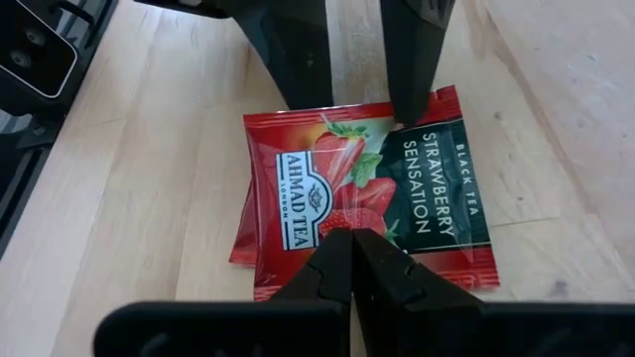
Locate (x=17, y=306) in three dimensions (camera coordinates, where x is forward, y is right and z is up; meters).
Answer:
(0.096, -0.090, -0.037)

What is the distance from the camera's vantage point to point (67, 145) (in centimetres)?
12.0

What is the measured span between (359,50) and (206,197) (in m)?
0.08

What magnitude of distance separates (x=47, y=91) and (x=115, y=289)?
0.10m

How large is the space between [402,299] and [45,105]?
15.6 centimetres

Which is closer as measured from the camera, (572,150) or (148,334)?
(148,334)

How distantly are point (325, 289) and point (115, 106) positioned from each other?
0.11 m

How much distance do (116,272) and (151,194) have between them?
25mm

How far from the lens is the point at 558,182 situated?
0.285 feet

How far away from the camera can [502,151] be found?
9.4cm

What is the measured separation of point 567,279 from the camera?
0.255ft

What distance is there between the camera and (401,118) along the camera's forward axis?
0.11 meters

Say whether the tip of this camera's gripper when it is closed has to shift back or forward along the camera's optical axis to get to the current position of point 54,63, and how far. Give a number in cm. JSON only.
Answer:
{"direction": "forward", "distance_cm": 3.1}

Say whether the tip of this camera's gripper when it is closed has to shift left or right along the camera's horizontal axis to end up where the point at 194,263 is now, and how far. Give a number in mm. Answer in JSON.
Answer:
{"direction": "left", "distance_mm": 46}

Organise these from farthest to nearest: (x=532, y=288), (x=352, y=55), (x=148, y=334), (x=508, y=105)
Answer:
(x=352, y=55), (x=508, y=105), (x=532, y=288), (x=148, y=334)

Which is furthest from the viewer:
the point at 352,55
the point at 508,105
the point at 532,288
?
the point at 352,55

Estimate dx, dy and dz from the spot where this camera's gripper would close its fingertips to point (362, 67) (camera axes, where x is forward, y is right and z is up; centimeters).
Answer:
(0.8, 0.5, 5.9)

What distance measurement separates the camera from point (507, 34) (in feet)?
0.36

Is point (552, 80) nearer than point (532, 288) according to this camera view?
No

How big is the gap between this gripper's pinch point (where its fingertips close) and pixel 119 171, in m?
0.08

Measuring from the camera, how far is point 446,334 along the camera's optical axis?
4.3cm

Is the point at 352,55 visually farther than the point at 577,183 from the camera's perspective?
Yes

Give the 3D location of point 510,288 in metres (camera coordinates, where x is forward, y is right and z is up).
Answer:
(0.079, 0.047, -0.026)

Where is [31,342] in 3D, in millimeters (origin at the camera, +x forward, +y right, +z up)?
(90, -81, -45)

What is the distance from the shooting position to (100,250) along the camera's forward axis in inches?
3.90

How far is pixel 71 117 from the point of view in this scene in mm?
126

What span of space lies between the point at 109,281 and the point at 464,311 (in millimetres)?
97
